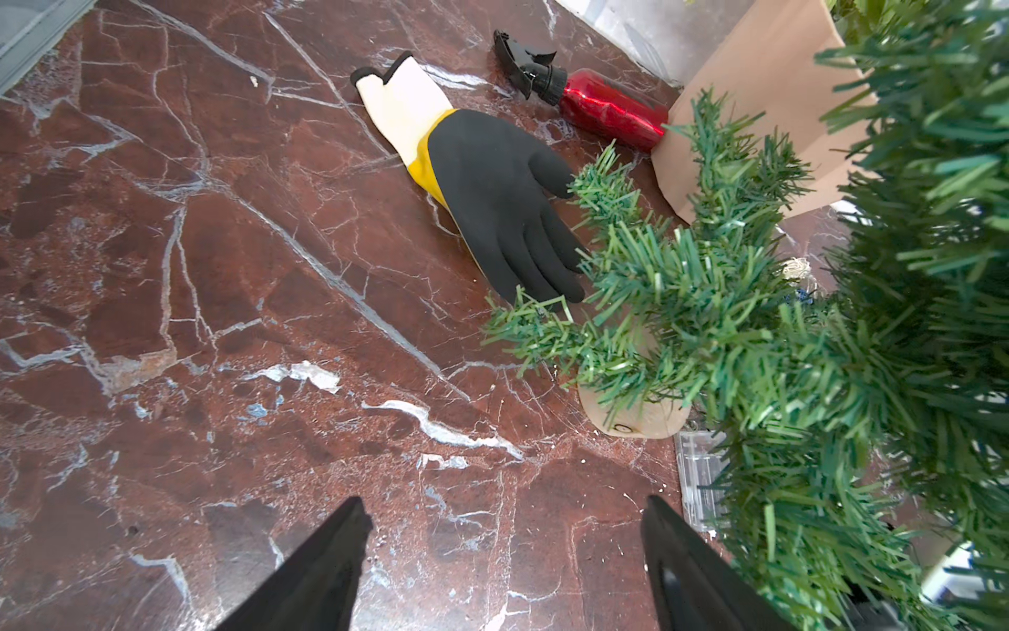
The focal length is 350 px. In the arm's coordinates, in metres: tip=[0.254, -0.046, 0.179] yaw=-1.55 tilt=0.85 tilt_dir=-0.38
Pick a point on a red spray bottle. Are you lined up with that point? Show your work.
Red spray bottle: at (600, 106)
Where the gripper would land, going straight down: (404, 463)
Gap right in the image ≈ 0.165 m
Gap up in the image ≈ 0.312 m
Image right, in the arm's axes = (cos(yaw), sin(yaw)) = (cos(-1.55), sin(-1.55)) = (0.021, -1.000)
Image up, in the arm's axes = (-sin(yaw), cos(yaw)) = (1.000, 0.021)
Move = gap right × image right + gap up × image up = 0.165 × (0.021, -1.000) + 0.312 × (1.000, 0.021) = (0.315, -0.158) m
Goal = tip + move = (0.254, -0.046) + (0.315, -0.158) = (0.569, -0.204) m
Distance to move = √(0.315² + (-0.158)²) = 0.352 m
Lined up (within 0.02 m)? 0.352 ≥ 0.02, so no
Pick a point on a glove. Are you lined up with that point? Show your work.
Glove: at (474, 161)
Where the gripper would land, going straight down: (404, 463)
Gap right in the image ≈ 0.036 m
Gap up in the image ≈ 0.216 m
Image right, in the arm's axes = (cos(yaw), sin(yaw)) = (cos(-1.55), sin(-1.55)) = (0.021, -1.000)
Image up, in the arm's axes = (-sin(yaw), cos(yaw)) = (1.000, 0.021)
Move = gap right × image right + gap up × image up = 0.036 × (0.021, -1.000) + 0.216 × (1.000, 0.021) = (0.217, -0.031) m
Goal = tip + move = (0.254, -0.046) + (0.217, -0.031) = (0.471, -0.077) m
Distance to move = √(0.217² + (-0.031)²) = 0.219 m
Lined up (within 0.02 m)? 0.219 ≥ 0.02, so no
